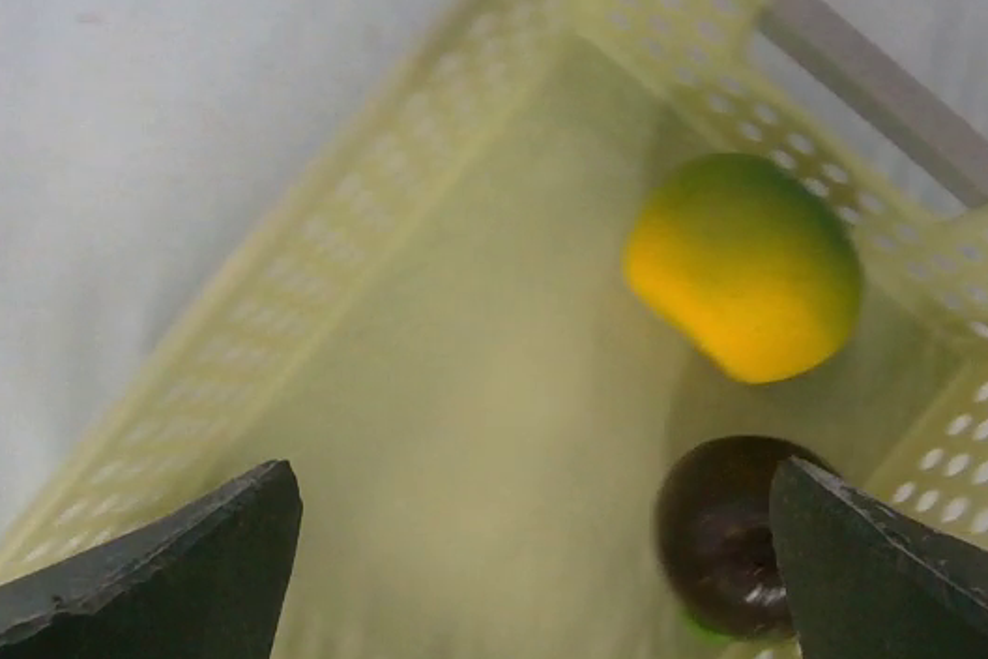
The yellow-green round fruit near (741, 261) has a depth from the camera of 23 centimeters.
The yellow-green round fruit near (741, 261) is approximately 7 centimeters in width.
